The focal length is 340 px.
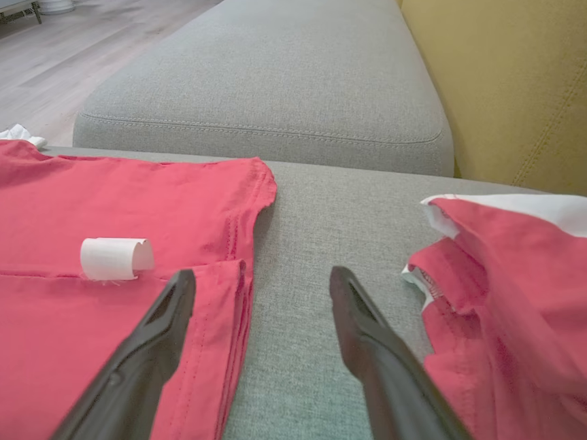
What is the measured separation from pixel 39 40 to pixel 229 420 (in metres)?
2.683

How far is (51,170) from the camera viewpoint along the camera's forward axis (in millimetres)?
257

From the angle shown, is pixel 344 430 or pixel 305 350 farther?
pixel 305 350

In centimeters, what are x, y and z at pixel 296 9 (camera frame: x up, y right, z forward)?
(47.7, 0.4, 80.6)

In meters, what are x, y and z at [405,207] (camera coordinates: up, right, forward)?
(0.009, 0.082, 0.259)

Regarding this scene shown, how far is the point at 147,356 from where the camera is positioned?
6.8 centimetres

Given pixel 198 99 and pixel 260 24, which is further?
pixel 260 24

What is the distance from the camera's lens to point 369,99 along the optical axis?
0.465 metres

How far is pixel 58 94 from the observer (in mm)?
1346

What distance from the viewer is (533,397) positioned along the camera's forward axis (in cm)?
12.1

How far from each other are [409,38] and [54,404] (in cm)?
83.8

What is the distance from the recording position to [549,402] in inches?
4.62

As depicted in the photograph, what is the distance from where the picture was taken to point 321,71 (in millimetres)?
514

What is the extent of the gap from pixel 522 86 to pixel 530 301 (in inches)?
15.36

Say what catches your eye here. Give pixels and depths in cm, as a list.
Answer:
- yellow back cushion (556, 83): 37.0 cm
- soft grey sofa (264, 69): 51.1 cm

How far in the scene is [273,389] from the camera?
139 mm

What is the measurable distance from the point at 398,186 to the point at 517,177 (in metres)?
0.217

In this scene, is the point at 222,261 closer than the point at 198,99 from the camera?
Yes
